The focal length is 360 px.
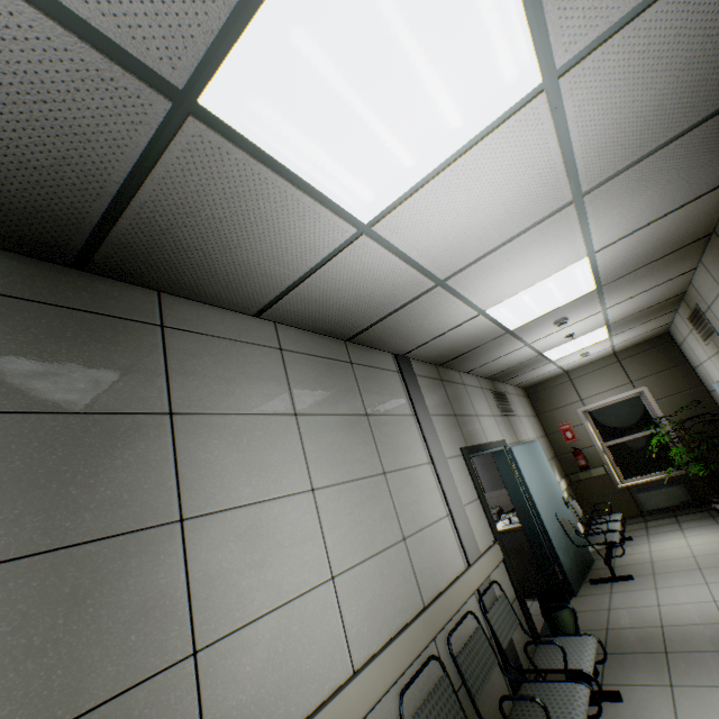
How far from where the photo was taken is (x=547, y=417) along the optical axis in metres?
8.44

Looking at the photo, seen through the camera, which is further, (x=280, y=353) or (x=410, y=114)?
(x=280, y=353)

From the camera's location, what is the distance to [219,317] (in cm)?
224

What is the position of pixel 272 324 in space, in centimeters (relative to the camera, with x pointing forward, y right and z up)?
(260, -63, 26)

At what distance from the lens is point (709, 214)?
118 inches

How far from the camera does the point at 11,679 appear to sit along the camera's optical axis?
1.03 meters

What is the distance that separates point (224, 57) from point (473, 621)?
12.4 feet

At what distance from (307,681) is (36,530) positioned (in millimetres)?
1331

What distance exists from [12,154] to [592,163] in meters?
2.61

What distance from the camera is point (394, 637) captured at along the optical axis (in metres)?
2.12

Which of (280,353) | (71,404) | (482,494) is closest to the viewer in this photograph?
(71,404)

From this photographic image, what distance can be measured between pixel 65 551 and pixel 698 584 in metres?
6.06

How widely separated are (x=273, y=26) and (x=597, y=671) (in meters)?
4.91

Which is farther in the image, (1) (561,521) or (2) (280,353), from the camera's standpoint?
(1) (561,521)

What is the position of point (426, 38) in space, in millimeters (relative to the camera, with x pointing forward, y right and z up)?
(1205, 224, 1075)

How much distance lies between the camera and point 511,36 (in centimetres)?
128

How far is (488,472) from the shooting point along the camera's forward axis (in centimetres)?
578

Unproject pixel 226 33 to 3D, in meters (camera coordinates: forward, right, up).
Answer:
(1.05, -0.39, 0.96)

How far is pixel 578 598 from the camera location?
477 cm

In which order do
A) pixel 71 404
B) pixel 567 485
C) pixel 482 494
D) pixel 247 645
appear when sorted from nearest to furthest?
1. pixel 71 404
2. pixel 247 645
3. pixel 482 494
4. pixel 567 485

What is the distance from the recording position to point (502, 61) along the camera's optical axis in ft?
4.42

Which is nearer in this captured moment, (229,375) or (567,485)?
(229,375)

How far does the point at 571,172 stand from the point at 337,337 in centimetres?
197
